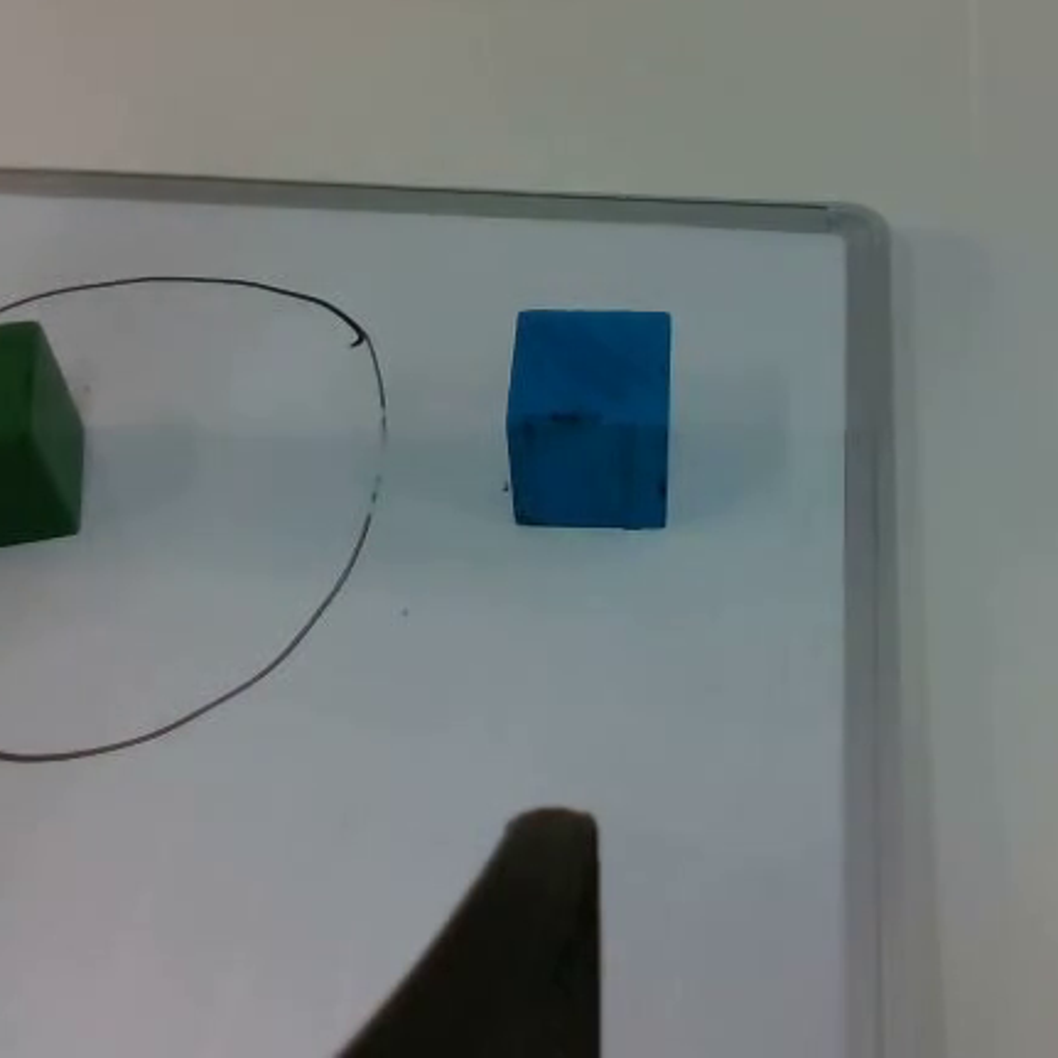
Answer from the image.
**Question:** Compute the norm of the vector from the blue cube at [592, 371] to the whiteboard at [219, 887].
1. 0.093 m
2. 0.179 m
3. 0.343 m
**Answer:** 2. 0.179 m

